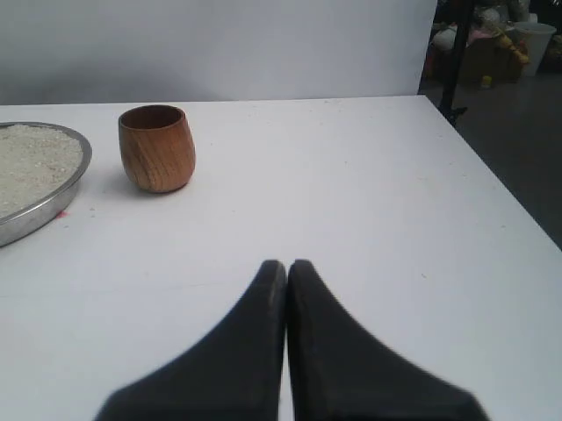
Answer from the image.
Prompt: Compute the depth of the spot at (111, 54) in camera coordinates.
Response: Around 69.4 centimeters

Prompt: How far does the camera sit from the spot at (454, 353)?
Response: Around 30.6 centimeters

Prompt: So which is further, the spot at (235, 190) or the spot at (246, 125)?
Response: The spot at (246, 125)

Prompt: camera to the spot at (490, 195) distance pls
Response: Around 47.1 centimeters

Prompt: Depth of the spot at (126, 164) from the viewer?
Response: Around 44.7 centimeters

